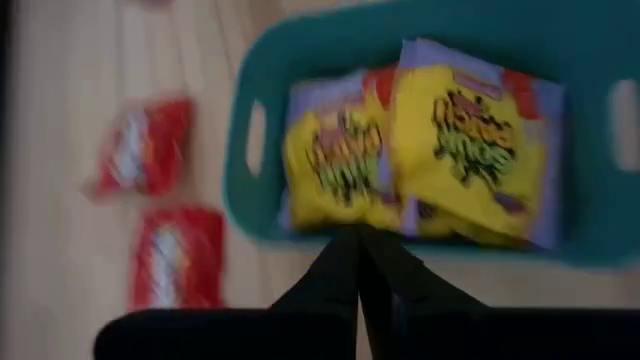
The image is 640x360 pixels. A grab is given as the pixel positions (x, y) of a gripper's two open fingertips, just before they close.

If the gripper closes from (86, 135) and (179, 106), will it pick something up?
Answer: No

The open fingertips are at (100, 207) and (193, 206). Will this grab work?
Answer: No

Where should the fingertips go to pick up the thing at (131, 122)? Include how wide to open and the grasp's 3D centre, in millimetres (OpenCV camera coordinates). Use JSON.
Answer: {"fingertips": [[134, 209], [144, 102]], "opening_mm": 81, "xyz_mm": [-130, -21, 230]}

